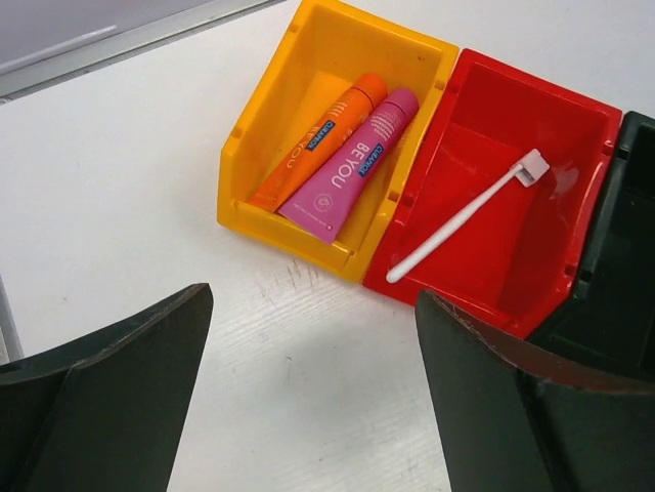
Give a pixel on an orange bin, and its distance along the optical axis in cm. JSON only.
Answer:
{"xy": [256, 174], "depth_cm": 32.1}

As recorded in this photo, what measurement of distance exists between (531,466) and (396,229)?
20.6 centimetres

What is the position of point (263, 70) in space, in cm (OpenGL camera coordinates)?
(-5.6, 16.4, -36.5)

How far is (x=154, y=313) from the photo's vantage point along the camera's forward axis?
11.2 centimetres

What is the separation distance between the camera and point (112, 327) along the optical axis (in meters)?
0.10

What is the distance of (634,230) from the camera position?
337mm

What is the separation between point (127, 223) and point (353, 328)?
209 mm

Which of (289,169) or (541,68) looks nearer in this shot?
(289,169)

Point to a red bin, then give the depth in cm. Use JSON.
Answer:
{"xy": [482, 123], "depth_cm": 33.6}

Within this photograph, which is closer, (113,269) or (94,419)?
(94,419)

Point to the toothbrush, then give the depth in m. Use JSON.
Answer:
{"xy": [460, 220], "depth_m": 0.301}

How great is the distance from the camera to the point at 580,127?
292mm

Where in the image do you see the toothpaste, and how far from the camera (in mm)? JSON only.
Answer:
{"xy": [349, 174], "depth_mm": 303}

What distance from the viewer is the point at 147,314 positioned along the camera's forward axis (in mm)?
111

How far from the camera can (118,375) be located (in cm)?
8.5

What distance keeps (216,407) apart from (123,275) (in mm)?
132

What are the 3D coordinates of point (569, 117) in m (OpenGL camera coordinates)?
(0.177, 0.097, -0.289)

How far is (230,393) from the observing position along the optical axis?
0.32 m

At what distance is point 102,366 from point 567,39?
456mm

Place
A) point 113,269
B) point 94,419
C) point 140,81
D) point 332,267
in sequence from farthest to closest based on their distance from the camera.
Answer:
1. point 140,81
2. point 113,269
3. point 332,267
4. point 94,419

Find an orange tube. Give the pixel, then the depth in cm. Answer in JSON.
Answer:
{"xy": [312, 149], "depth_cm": 31.0}

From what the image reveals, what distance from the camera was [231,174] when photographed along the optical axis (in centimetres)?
28.1

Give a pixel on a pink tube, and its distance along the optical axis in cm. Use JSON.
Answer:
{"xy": [368, 138], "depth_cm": 31.2}
